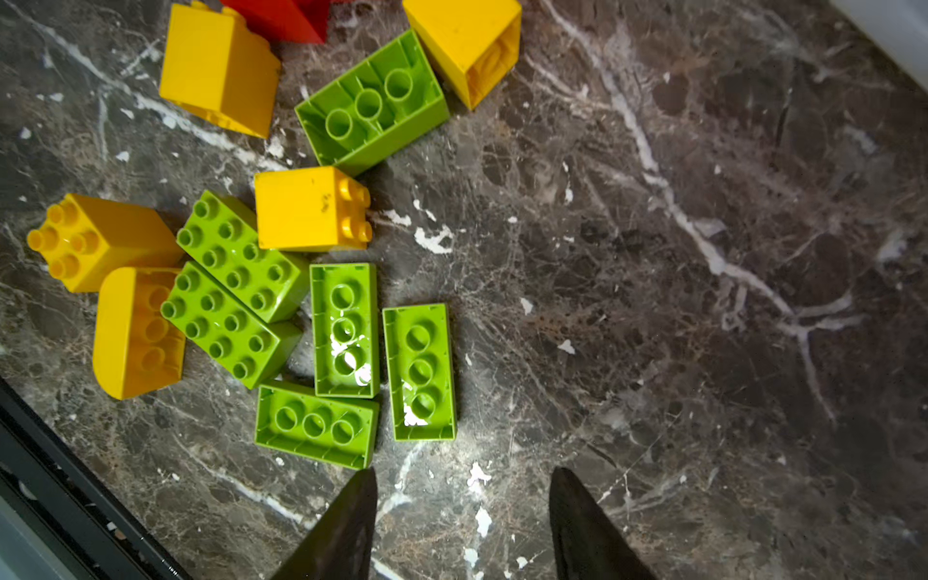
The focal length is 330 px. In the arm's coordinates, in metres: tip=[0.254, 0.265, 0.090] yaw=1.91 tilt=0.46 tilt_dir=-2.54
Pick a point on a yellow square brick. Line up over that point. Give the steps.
Yellow square brick: at (220, 73)
Spot straight below the gripper: (480, 397)
Error right in the picture ≈ -0.116 m
Error up in the picture ≈ 0.143 m
Picture right, in the arm's axes = (cos(yaw), sin(yaw)) = (cos(1.91), sin(1.91)) = (-0.333, 0.943)
Picture up, in the arm's axes = (-sin(yaw), cos(yaw)) = (-0.943, -0.333)
Move = error right * picture right + error up * picture up = -0.116 * (-0.333, 0.943) + 0.143 * (-0.943, -0.333) = (-0.096, -0.157) m
New position = tip + move = (0.254, 0.265) + (-0.096, -0.157) = (0.158, 0.108) m
Distance to move = sqrt((-0.096)^2 + (-0.157)^2) = 0.184 m
Lined up before moving (within 0.02 m)? 0.184 >= 0.02, so no
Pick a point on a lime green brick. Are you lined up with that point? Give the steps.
Lime green brick: at (266, 276)
Spot straight below the gripper: (480, 397)
Error right in the picture ≈ -0.105 m
Error up in the picture ≈ 0.058 m
Picture right, in the arm's axes = (cos(yaw), sin(yaw)) = (cos(1.91), sin(1.91)) = (-0.333, 0.943)
Picture up, in the arm's axes = (-sin(yaw), cos(yaw)) = (-0.943, -0.333)
Move = error right * picture right + error up * picture up = -0.105 * (-0.333, 0.943) + 0.058 * (-0.943, -0.333) = (-0.020, -0.118) m
New position = tip + move = (0.254, 0.265) + (-0.020, -0.118) = (0.234, 0.147) m
Distance to move = sqrt((-0.020)^2 + (-0.118)^2) = 0.120 m
Lined up (within 0.02 m)? 0.120 >= 0.02, so no
